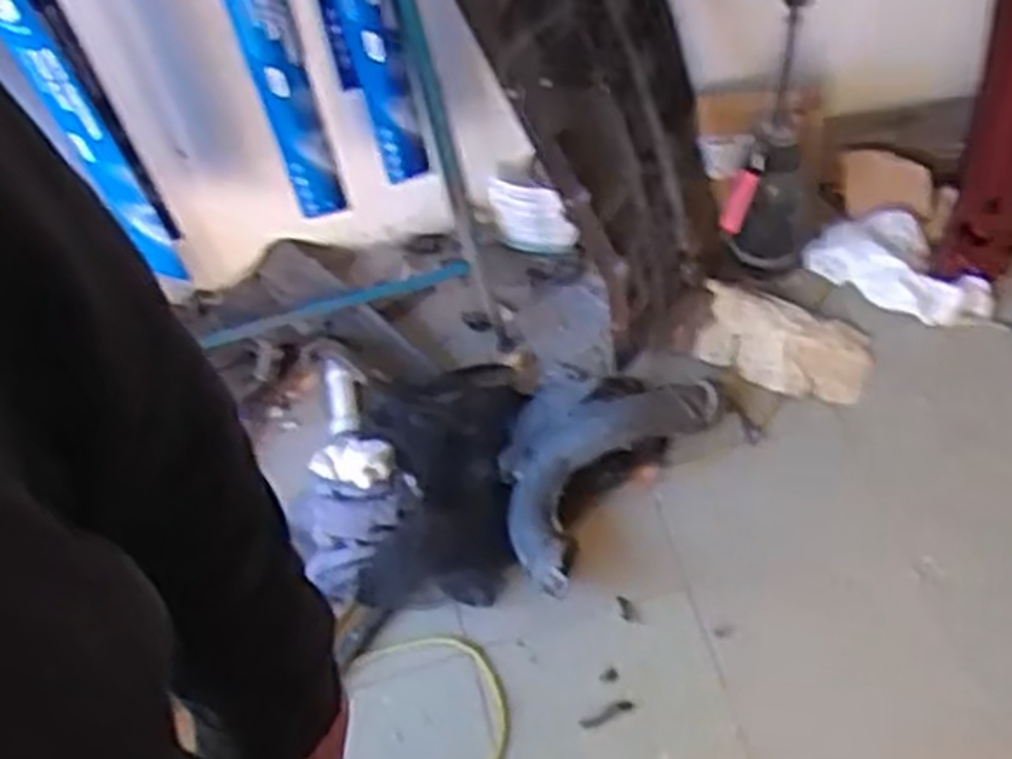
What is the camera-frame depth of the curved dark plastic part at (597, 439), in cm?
161.0
